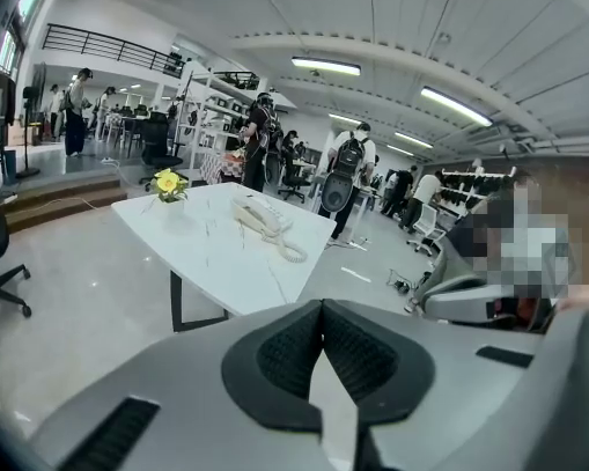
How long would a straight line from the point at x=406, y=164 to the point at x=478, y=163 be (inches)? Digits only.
84.2

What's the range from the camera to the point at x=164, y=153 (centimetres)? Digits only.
236.0

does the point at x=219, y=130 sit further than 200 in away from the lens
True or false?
False

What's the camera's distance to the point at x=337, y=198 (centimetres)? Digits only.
179.7

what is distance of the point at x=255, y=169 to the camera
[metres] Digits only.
2.180

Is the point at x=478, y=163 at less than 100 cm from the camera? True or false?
False

